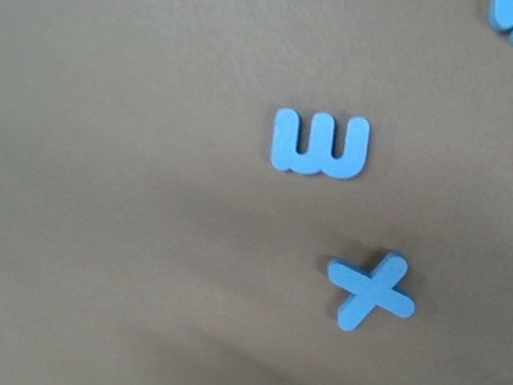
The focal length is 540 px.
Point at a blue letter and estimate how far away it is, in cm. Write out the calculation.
Location: (318, 159)
Edge pixels: (316, 171), (323, 113)
Span in the image = √((323 - 316)² + (171 - 113)²) = 58 px
Actual span ≈ 2.3 cm
Distance from the camera = focal length × actual span / span in the image = 540 × 2.3 / 58 = 21.4 cm
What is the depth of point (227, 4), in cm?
21.1
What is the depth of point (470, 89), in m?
0.208
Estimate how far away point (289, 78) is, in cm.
21.4
